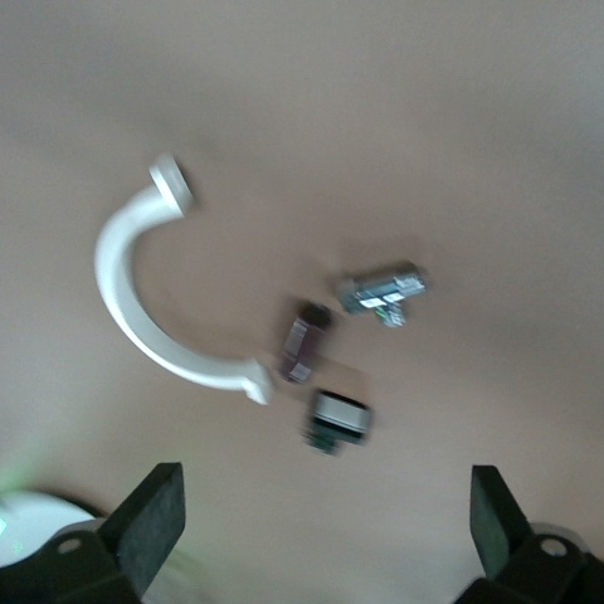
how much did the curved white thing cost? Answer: can't tell from the photo
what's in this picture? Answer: a blurry view of a white c-shaped piece and three small dark and shiny objects on a plain greyish-beige surface, with two dark gripper fingers at the bottom and part of a rounded white object in the lower left.
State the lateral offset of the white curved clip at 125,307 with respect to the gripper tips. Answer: About 16.8 centimeters left, I think.
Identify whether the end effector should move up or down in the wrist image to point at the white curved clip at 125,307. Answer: Go up.
